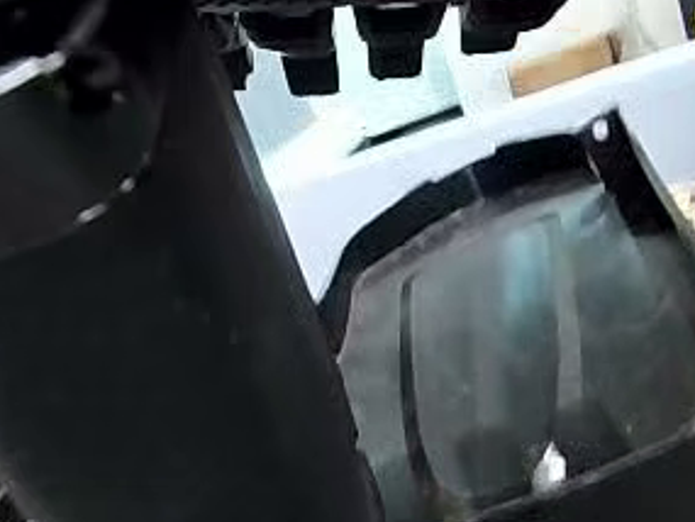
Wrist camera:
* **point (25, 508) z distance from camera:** 7.1cm
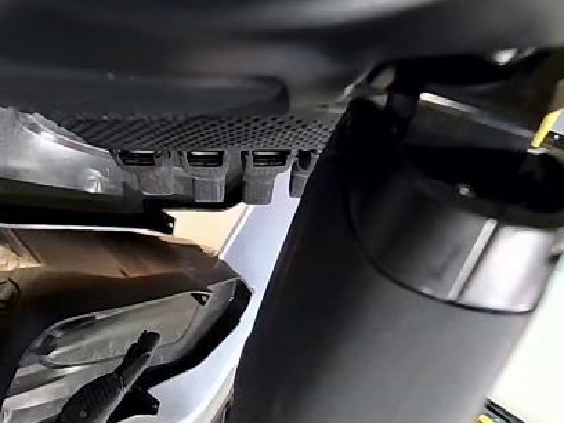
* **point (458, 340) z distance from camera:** 5.7cm
